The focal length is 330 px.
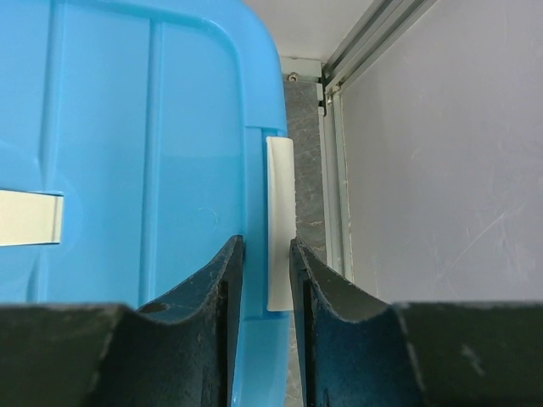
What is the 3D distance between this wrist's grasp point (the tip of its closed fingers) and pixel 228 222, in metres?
0.02

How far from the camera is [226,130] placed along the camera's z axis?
15.8 centimetres

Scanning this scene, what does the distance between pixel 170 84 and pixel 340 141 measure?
297 mm

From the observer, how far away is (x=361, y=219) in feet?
1.27

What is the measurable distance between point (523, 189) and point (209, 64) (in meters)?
0.20

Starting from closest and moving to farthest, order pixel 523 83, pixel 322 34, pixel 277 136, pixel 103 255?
1. pixel 103 255
2. pixel 277 136
3. pixel 523 83
4. pixel 322 34

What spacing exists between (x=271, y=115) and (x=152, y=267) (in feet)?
0.29

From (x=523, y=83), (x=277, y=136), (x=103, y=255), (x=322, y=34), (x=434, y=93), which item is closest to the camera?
(x=103, y=255)

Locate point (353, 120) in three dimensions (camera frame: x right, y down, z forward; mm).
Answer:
(100, -101, 400)

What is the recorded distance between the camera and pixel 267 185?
6.10 inches

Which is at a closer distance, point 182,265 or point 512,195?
point 182,265

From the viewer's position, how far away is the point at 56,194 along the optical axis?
5.39 inches

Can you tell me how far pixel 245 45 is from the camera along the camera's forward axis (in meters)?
0.16

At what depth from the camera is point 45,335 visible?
3.2 centimetres

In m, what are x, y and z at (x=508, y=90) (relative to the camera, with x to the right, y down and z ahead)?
(0.151, -0.073, 0.208)

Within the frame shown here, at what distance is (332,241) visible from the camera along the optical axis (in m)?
0.39

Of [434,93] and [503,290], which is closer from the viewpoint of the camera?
[503,290]

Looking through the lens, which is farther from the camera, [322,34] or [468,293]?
[322,34]

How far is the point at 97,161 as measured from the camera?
0.467 ft

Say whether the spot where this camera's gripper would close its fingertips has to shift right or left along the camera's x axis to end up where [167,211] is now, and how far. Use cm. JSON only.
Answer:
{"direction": "left", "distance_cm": 4.3}

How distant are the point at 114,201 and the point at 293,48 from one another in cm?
30.4

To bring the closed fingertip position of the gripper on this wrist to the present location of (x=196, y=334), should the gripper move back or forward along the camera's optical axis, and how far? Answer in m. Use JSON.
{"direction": "back", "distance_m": 0.094}

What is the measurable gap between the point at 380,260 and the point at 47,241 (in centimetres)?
30.8

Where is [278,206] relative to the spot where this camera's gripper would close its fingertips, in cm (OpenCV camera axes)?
(0.6, -1.7, 0.3)

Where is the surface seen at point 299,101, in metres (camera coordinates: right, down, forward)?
(0.033, -0.116, 0.373)

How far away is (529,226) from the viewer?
0.655 ft

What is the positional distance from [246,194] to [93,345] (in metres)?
0.12
